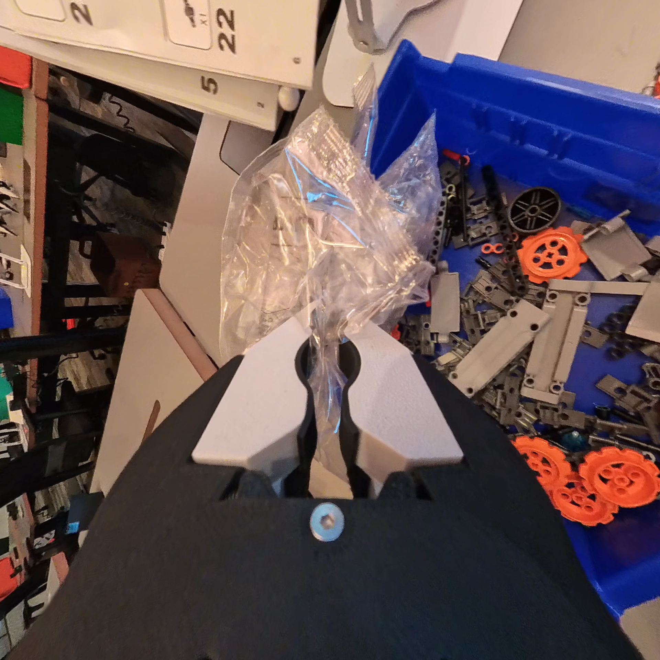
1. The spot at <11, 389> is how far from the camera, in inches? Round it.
76 inches
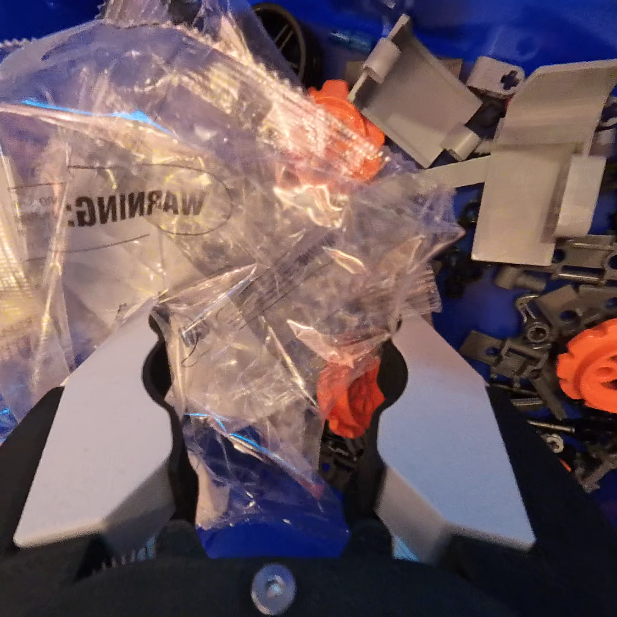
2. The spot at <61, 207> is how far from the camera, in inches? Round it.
4 inches
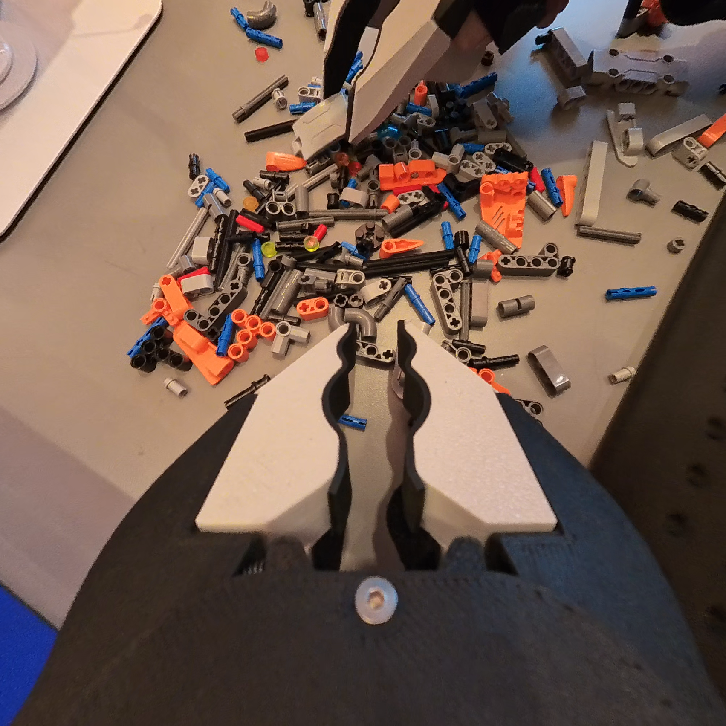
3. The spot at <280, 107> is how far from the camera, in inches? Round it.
8 inches
